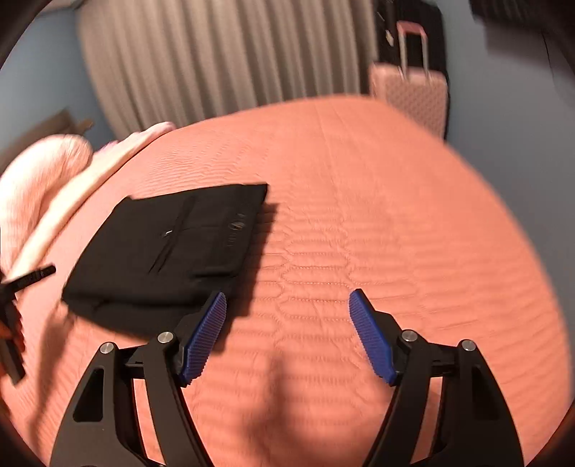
Q: Depth to the spot at pixel (376, 412), please.
A) 0.236 metres B) 0.120 metres
A: B
Q: The spot at pixel (453, 190) is how far from the camera?
A) 0.623 metres B) 0.140 metres C) 1.315 metres D) 0.296 metres
A: D
Q: Which of the spot at pixel (203, 377) and the spot at pixel (400, 102) is at the front, depth-wise?
A) the spot at pixel (203, 377) B) the spot at pixel (400, 102)
A: A
Q: So how far away from us is the spot at pixel (366, 388) in this picture?
A) 0.063 metres B) 0.138 metres
A: B
Q: camera to the spot at pixel (211, 393) distance pls
A) 0.263 metres B) 0.152 metres
A: B
Q: the depth at the spot at pixel (110, 144)?
A) 1.230 metres B) 1.972 metres
A: A
